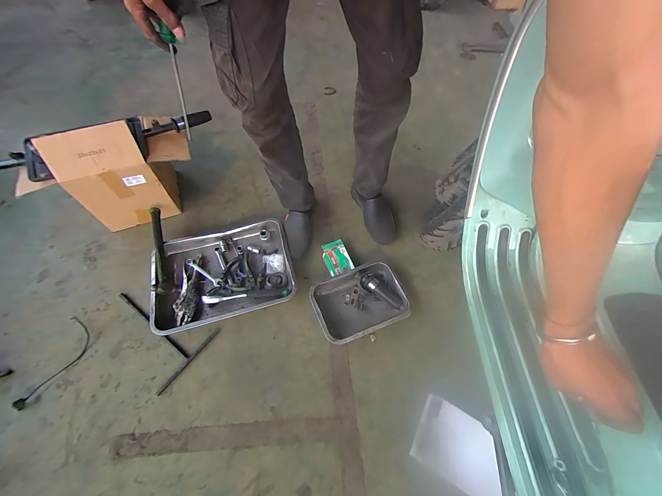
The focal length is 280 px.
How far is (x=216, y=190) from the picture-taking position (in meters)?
1.031

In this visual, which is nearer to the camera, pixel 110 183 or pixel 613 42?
pixel 613 42

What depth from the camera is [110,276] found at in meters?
0.876

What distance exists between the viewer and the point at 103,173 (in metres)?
0.766

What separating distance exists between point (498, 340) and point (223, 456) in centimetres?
64.2

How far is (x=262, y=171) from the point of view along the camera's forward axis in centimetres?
111.2

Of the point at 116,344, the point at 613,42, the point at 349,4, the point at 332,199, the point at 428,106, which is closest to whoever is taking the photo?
the point at 613,42

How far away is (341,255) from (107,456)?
0.756 metres

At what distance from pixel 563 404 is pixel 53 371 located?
1131mm

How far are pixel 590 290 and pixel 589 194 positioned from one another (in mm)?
112

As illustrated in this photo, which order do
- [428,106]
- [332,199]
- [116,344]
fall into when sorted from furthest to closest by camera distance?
[428,106] > [332,199] > [116,344]

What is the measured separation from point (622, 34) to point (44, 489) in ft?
3.690

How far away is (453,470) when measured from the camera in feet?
2.061

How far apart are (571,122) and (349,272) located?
2.214ft

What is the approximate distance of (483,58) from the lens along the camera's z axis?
1.580m

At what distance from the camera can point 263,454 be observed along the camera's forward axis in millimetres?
651

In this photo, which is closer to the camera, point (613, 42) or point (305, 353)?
point (613, 42)

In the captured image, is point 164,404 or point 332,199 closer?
point 164,404

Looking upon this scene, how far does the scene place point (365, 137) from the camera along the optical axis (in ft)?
2.471

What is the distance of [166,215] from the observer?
924 mm

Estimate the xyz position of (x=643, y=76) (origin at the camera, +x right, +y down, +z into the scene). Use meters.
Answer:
(0.195, -0.107, 0.177)

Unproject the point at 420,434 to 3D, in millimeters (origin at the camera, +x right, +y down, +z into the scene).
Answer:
(209, 437, 666)

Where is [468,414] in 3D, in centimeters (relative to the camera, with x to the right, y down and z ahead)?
(31.7, 38.5, 65.8)
